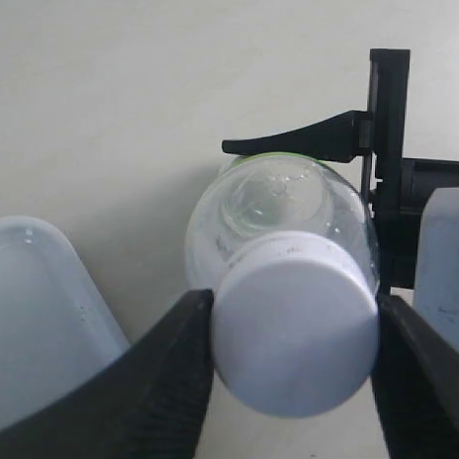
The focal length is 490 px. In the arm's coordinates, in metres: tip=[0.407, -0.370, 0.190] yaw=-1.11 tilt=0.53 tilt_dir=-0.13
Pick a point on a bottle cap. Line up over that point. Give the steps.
Bottle cap: pixel (295, 325)
Going straight down, the gripper lands at: (195, 271)
Gap right in the image: about -0.007 m (measured parallel to the ground, though from here the point appears right of the landing spot)
Gap up in the image: about 0.004 m
Image right, in the arm's axes = (cos(yaw), sin(yaw)) = (cos(-1.11), sin(-1.11)) = (0.445, -0.896)
Image up, in the arm's axes = (-sin(yaw), cos(yaw)) = (0.896, 0.445)
Move = gap right * image right + gap up * image up = -0.007 * (0.445, -0.896) + 0.004 * (0.896, 0.445) = (0.000, 0.008) m
New position = tip + move = (0.407, -0.370) + (0.000, 0.008) = (0.407, -0.362) m
Length of the move = sqrt(0.000^2 + 0.008^2) = 0.008 m
Lined up to begin with (within 0.02 m)? 0.008 < 0.02, so yes
